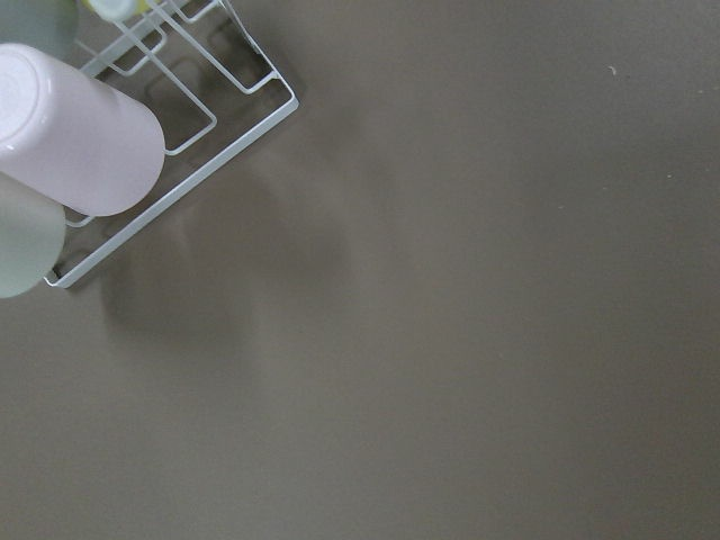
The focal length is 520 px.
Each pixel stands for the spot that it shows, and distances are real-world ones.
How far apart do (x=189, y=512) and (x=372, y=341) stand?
0.178 m

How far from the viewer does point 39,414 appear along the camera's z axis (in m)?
0.391

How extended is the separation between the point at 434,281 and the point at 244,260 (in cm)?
13.9

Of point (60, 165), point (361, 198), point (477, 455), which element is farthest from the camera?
point (361, 198)

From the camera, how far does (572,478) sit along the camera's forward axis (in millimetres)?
343

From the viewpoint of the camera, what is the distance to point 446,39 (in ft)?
1.255

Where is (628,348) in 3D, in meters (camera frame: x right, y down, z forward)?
(0.177, 0.050, 0.346)

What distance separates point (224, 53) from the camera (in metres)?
0.401

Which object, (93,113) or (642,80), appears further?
(642,80)

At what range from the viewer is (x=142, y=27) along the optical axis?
40.3cm

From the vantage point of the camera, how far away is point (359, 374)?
14.40 inches

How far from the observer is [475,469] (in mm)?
350

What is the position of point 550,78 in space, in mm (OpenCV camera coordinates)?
(135, -138, 371)

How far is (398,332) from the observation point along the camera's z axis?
0.365 metres

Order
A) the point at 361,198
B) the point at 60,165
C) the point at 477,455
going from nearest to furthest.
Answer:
1. the point at 60,165
2. the point at 477,455
3. the point at 361,198

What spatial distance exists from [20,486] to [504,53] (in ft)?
1.567

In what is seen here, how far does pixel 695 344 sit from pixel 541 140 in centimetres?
17.0

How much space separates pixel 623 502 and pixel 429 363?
15.2 cm

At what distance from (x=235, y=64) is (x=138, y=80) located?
3.09 inches

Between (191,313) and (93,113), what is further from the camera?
(191,313)

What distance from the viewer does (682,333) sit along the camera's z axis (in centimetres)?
34.3

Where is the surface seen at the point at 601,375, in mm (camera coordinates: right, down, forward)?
(160, 68, 347)

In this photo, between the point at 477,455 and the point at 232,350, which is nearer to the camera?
the point at 477,455
